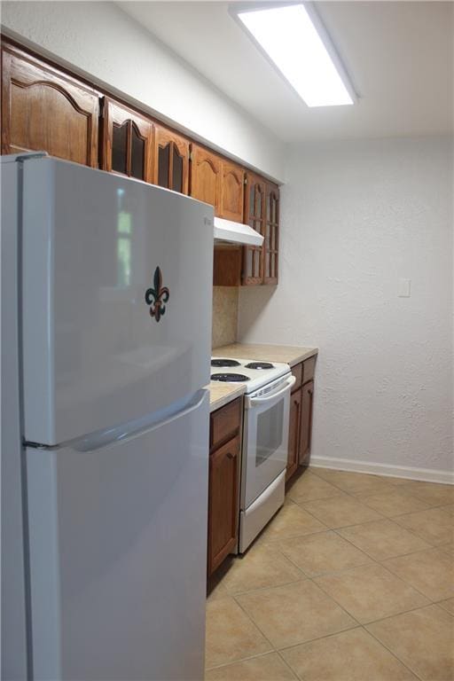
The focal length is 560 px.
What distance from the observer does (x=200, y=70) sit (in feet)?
8.40

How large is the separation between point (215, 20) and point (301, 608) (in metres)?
2.37

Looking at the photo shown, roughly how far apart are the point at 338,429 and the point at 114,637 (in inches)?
119

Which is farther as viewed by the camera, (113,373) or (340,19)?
(340,19)

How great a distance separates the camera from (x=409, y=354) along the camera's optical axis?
3.94 m

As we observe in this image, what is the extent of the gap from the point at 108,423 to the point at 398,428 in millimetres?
3156

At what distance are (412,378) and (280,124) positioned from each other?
192 cm

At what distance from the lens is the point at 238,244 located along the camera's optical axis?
130 inches

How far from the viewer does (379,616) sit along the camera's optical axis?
237 cm

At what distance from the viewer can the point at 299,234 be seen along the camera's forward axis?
4156mm

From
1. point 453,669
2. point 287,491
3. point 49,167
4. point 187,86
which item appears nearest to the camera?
point 49,167

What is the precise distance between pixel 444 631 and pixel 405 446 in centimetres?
183

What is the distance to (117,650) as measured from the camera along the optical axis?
53.1 inches

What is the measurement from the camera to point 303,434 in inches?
156

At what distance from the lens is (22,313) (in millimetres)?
1114

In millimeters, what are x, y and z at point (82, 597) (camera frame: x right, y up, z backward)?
(-313, -554, -1218)

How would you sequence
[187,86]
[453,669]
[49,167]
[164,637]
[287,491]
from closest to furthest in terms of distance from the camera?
[49,167] < [164,637] < [453,669] < [187,86] < [287,491]

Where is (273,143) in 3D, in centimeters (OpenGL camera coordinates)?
(32, 134, -383)

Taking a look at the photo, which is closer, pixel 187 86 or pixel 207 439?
pixel 207 439

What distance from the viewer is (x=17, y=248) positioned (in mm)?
1104

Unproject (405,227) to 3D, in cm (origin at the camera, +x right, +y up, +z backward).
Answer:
(123, 78, -389)

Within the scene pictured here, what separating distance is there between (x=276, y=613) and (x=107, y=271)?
180cm

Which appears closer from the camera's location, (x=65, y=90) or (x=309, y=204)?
(x=65, y=90)
